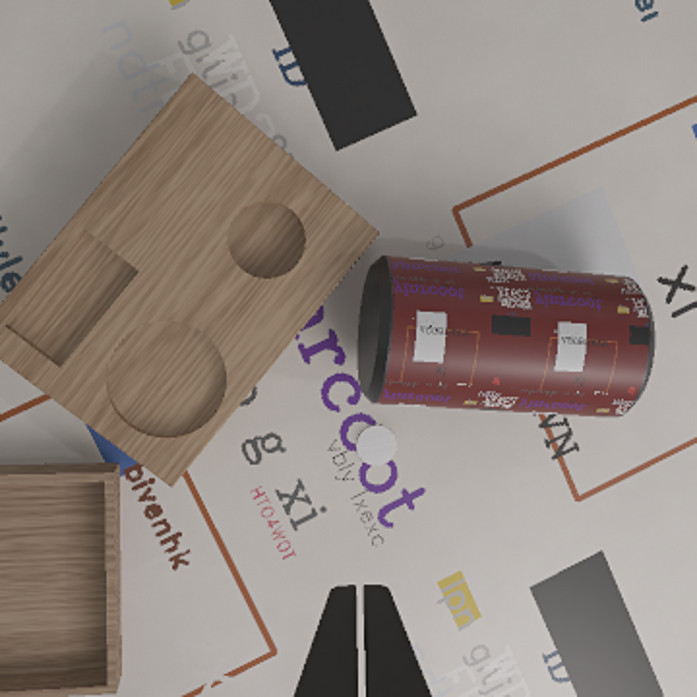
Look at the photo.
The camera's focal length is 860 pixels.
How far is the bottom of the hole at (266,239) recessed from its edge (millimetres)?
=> ~12 mm
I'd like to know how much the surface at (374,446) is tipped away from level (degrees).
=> ~0°
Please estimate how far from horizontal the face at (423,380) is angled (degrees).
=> ~34°
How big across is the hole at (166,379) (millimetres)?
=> ~51 mm
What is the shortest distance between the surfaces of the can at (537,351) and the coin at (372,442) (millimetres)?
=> ~25 mm
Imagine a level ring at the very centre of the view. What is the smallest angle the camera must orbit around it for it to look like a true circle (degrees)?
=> ~9°
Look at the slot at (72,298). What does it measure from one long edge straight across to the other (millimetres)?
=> ~28 mm
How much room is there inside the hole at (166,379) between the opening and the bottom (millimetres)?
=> ~6 mm
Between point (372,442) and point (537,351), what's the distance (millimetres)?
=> ~101 mm
